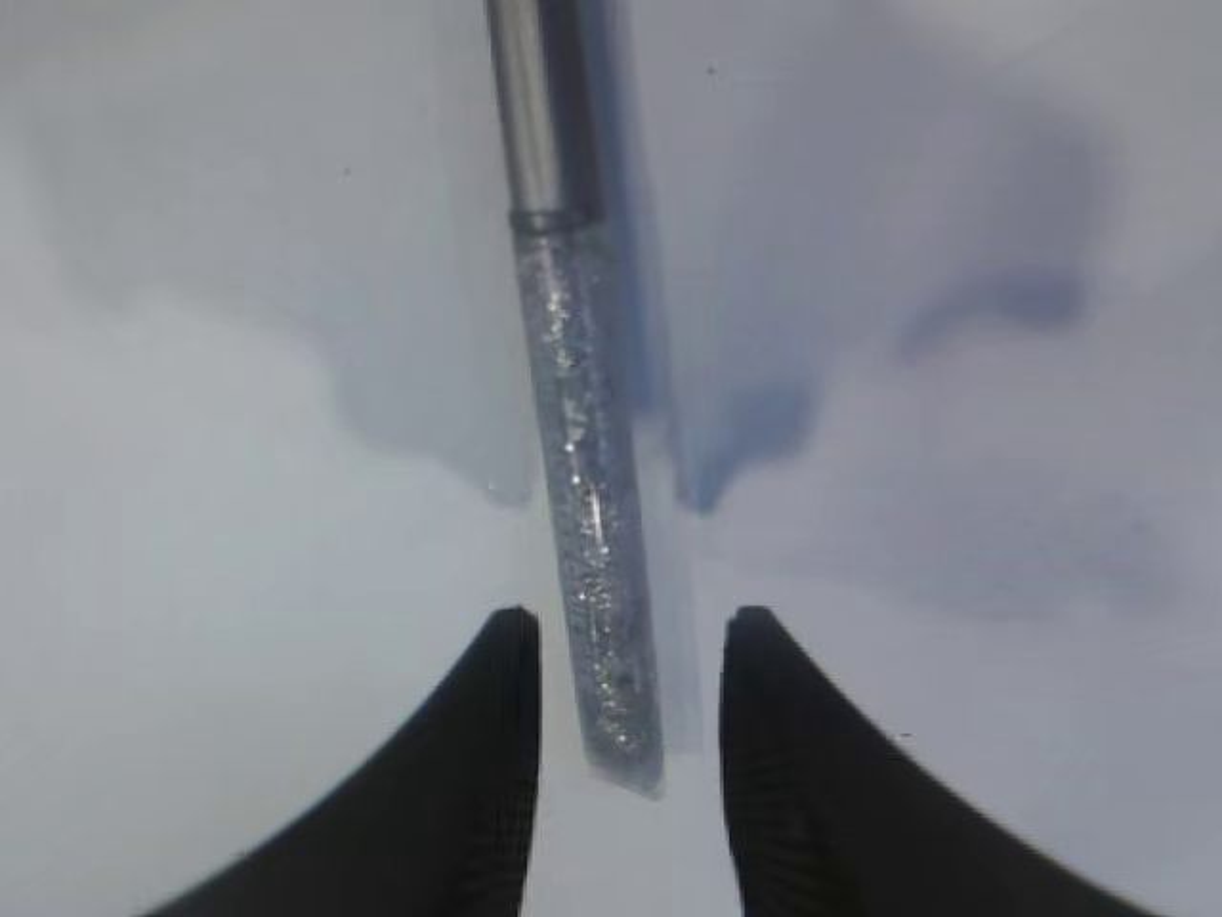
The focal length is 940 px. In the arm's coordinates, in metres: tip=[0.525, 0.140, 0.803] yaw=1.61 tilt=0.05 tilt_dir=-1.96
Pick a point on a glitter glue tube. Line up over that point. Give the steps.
Glitter glue tube: pixel (583, 495)
Going straight down, the gripper lands at: (635, 568)
Offset right in the picture ≈ -0.009 m
Offset up in the picture ≈ 0.012 m
Picture right, in the arm's axes = (cos(yaw), sin(yaw)) = (cos(1.61), sin(1.61)) = (-0.039, 0.999)
Picture up, in the arm's axes = (-sin(yaw), cos(yaw)) = (-0.999, -0.039)
Move = offset right * picture right + offset up * picture up = -0.009 * (-0.039, 0.999) + 0.012 * (-0.999, -0.039) = (-0.012, -0.009) m
Target = tip + move = (0.525, 0.140) + (-0.012, -0.009) = (0.513, 0.131) m
Distance to move = sqrt((-0.012)^2 + (-0.009)^2) = 0.015 m
Already lined up (within 0.02 m)? 0.015 < 0.02, so yes
